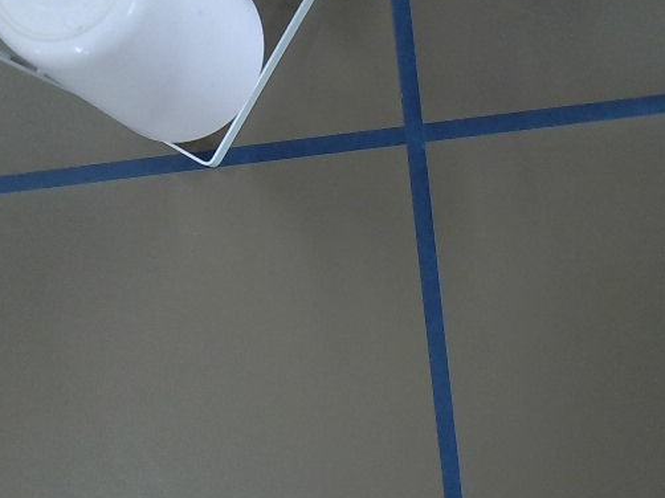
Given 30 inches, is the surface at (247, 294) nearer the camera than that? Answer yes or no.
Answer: Yes
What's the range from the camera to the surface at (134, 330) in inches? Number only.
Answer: 13.7
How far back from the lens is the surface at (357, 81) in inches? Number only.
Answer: 13.2
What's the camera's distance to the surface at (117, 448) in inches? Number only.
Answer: 13.9
